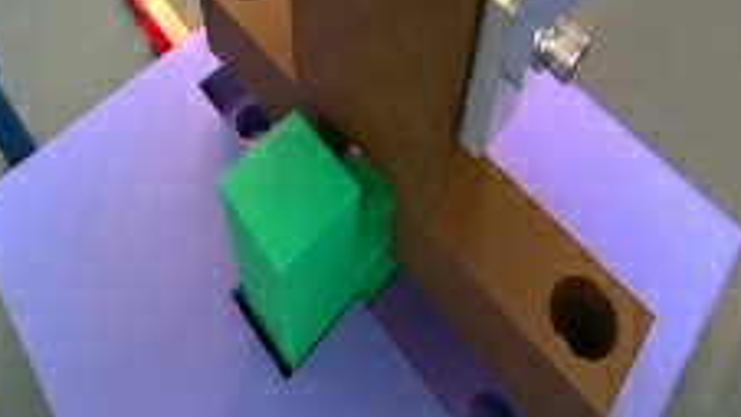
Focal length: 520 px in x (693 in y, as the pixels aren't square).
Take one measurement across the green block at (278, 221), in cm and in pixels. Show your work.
Physical size ~ 5.7 cm
Opposite edges: (233, 168), (346, 301)
Size in pixels = sqrt((346 - 233)**2 + (301 - 168)**2) = 175 px
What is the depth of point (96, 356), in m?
0.180
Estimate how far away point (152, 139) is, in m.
0.223
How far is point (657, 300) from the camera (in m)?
0.197
